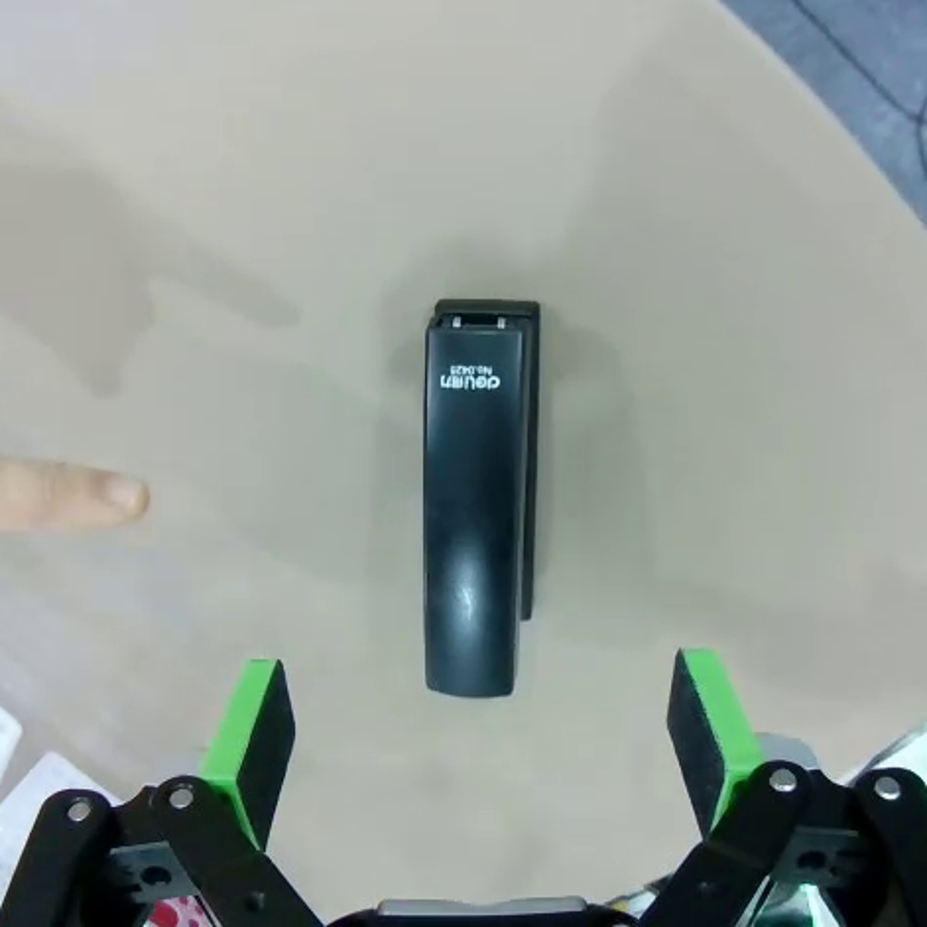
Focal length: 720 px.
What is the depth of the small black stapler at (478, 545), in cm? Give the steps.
Actual size ~ 12.1 cm
Endpoints: (476, 697), (483, 300)
Size in pixels = sqrt((483 - 476)**2 + (697 - 300)**2) = 397 px
Depth = focal length * actual size / size in pixels = 720 * 12.1 / 397 = 21.9 cm
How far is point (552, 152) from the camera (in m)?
0.198
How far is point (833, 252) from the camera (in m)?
0.197
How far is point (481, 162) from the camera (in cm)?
20.1
